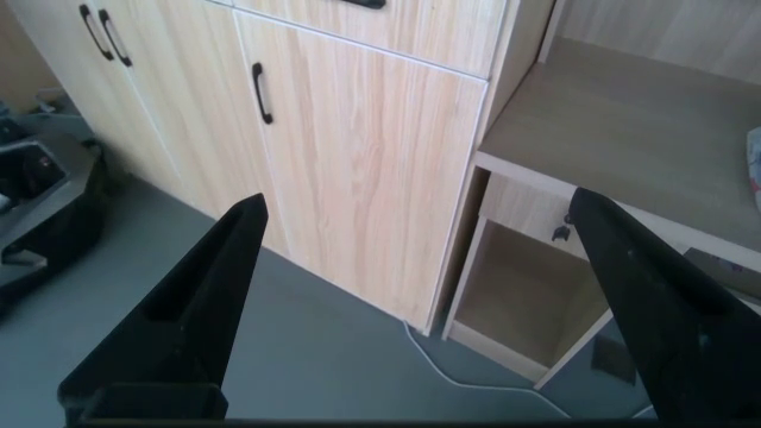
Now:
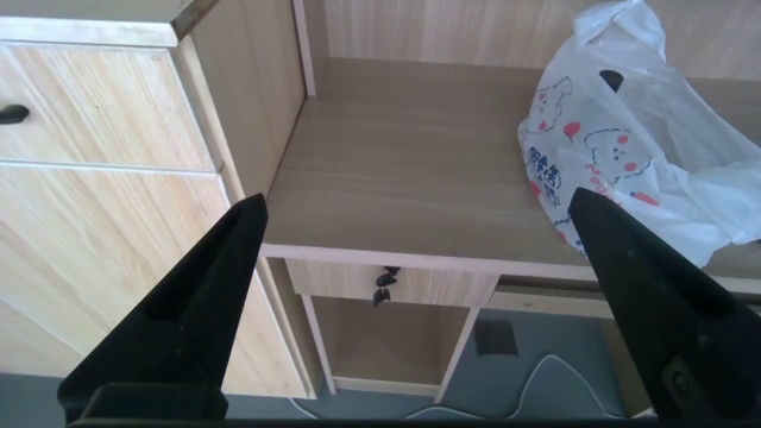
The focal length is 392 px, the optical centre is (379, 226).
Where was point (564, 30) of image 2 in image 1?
out of view
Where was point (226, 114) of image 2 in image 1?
[514, 37]
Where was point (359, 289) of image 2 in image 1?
[540, 224]
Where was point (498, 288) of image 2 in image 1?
hidden
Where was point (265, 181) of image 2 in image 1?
[499, 109]
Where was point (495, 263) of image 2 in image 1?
[690, 231]
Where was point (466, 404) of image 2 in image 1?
[564, 404]
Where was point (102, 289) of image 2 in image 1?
[331, 164]
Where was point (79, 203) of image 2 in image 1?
[367, 84]
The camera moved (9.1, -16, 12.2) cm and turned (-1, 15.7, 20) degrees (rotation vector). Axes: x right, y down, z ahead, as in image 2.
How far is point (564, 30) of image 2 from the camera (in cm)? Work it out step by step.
Match in image 1: out of view, so can't triangulate
Depth by eye ≈ 65.7 cm
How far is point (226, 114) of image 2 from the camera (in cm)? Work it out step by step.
Match in image 1: (514, 37)
Lens distortion: small
With the camera's turn undone = (514, 37) rotated by (1, -15.7, -20) degrees = (333, 19)
Parallax in x = 333 - 226 = 107 px
Pixels from centre = 333 - 379 = -46 px
Depth = (focal length × move right - pixels from centre × move ahead) / parallax = (392 × 9.1 - (-46) × 12.2) / 107 = (3567.2 - (-561.2)) / 107 = 4128.4 / 107 = 38.6 cm
